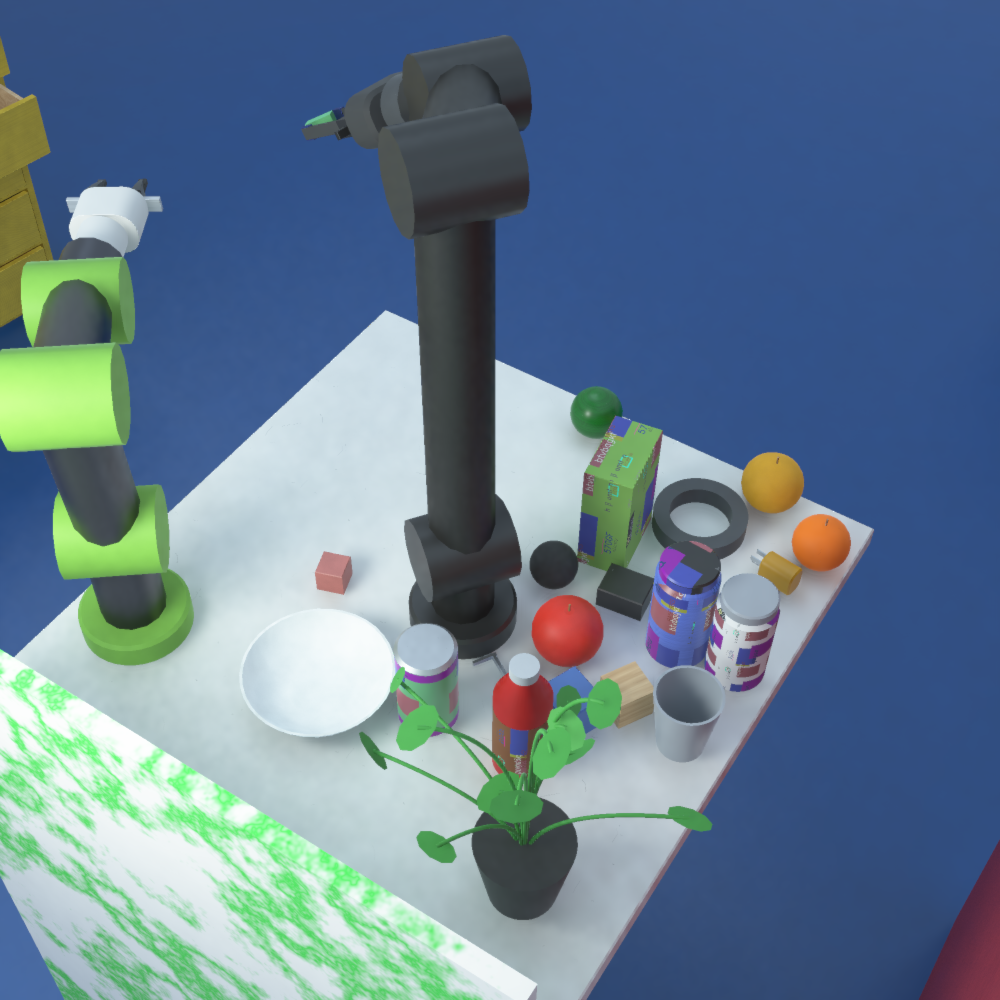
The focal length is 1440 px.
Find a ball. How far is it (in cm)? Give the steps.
Pixel: (553, 564)
Edges: (553, 540), (553, 588)
Size in pixels = 588 - 540 = 48 px
Physical size ≈ 5.5 cm
Depth = focal length * physical size / size in pixels = 1440 * 5.5 / 48 = 165.0 cm
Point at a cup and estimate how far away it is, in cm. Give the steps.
Pixel: (686, 705)
Edges: (689, 666), (689, 761)
Size in pixels = 761 - 666 = 95 px
Physical size ≈ 10.1 cm
Depth = focal length * physical size / size in pixels = 1440 * 10.1 / 95 = 153.1 cm
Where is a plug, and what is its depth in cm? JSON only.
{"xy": [778, 571], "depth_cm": 166.3}
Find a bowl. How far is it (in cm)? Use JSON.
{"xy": [317, 672], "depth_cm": 159.6}
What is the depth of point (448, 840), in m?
1.273
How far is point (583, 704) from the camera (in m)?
1.516
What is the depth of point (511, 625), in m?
1.620
